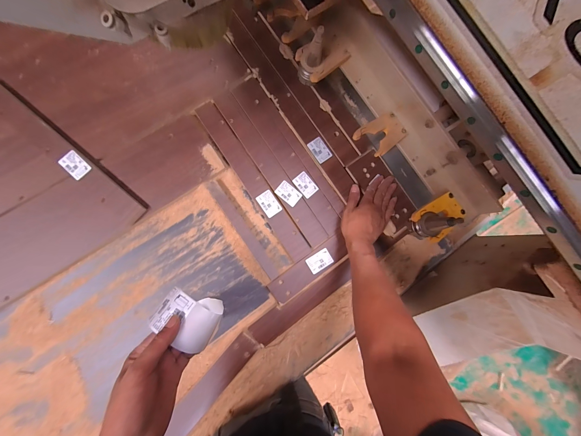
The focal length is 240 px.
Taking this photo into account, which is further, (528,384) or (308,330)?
(528,384)

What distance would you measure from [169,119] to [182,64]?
14.6 cm

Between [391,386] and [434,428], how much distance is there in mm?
91

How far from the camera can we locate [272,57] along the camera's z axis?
62.9 cm

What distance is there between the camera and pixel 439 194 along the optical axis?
1.625 feet

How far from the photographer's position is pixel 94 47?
584mm

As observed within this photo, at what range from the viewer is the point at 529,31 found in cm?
25.7

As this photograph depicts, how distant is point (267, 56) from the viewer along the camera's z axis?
627 millimetres

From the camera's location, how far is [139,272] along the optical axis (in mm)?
571

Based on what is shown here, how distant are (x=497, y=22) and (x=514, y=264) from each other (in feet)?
1.65

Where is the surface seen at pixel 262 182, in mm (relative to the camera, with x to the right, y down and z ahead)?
(-70, -89, 609)

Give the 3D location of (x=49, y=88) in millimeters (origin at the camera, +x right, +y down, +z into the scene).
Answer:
(-563, -304, 572)

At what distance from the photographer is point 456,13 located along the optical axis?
0.992 feet

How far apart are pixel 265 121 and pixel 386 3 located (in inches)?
13.03

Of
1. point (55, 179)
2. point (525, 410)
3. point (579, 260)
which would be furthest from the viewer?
point (525, 410)

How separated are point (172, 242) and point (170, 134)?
0.845 feet

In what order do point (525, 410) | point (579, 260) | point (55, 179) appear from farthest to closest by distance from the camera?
point (525, 410) > point (55, 179) > point (579, 260)

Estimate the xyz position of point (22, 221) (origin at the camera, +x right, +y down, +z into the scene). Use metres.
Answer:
(-0.602, 0.007, 0.551)

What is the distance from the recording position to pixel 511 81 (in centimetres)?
29.5

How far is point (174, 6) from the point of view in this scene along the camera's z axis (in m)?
0.31

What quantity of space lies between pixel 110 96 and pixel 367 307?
73.4 cm

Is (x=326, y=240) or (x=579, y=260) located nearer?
(x=579, y=260)
